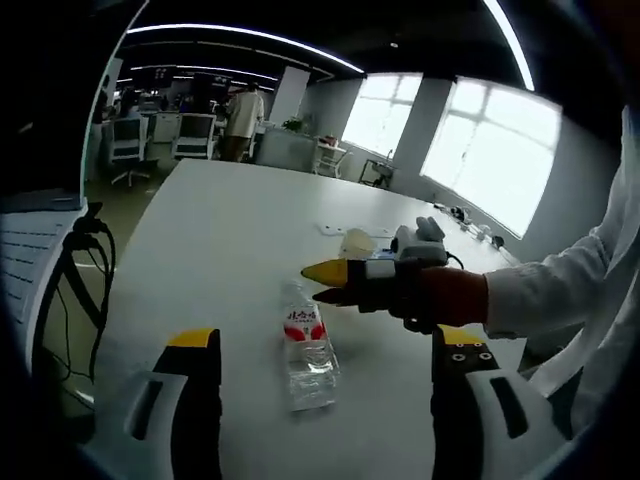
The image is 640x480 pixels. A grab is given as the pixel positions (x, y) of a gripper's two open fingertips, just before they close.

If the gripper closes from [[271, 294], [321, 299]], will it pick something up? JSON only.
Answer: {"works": false, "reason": "off_balance"}

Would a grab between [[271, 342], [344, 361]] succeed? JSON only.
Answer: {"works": true}

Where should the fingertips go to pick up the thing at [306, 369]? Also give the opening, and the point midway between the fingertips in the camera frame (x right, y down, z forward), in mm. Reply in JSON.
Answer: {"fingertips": [[269, 336], [342, 353]], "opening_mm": 89, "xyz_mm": [-23, 127, 223]}

